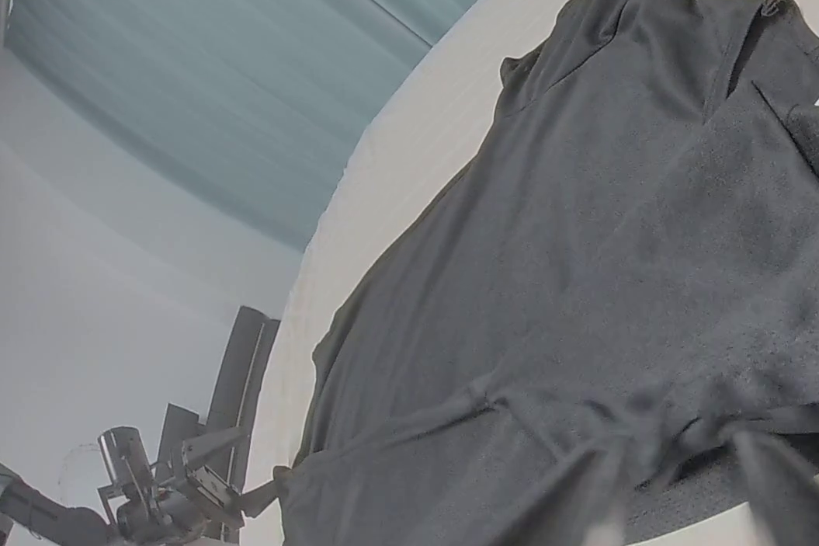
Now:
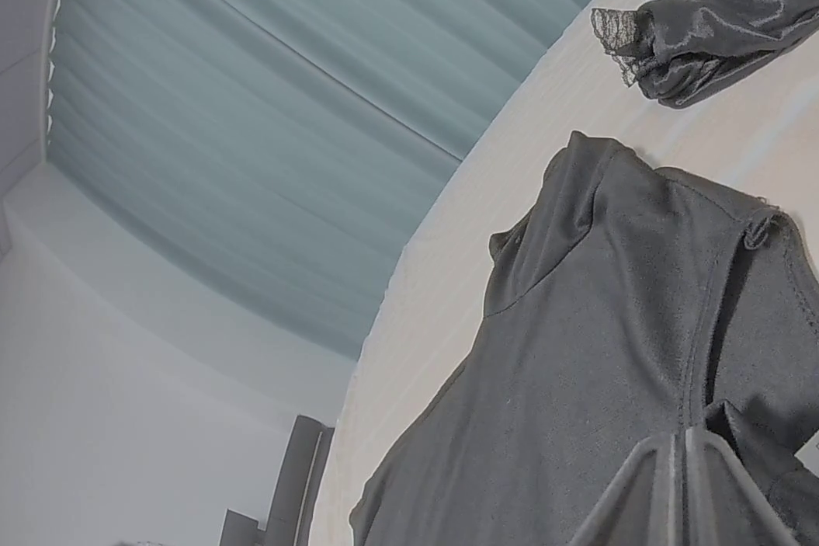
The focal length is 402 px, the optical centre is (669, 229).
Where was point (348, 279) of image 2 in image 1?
[303, 165]
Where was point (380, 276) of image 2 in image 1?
[336, 164]
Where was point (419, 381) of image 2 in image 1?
[402, 212]
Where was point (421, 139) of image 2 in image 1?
[396, 22]
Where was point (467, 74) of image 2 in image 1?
out of view
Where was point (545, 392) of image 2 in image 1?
[566, 151]
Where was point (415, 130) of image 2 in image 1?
[390, 13]
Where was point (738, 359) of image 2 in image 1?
[751, 83]
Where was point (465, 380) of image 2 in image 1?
[468, 178]
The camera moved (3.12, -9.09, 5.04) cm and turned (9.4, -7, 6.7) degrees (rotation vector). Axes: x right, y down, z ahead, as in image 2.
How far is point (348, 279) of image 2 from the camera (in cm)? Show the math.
In image 1: (303, 165)
Lens distortion: too large to triangulate
Depth by eye ≈ 164.0 cm
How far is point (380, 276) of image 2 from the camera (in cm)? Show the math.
In image 1: (336, 164)
Lens distortion: too large to triangulate
Depth by eye ≈ 168.4 cm
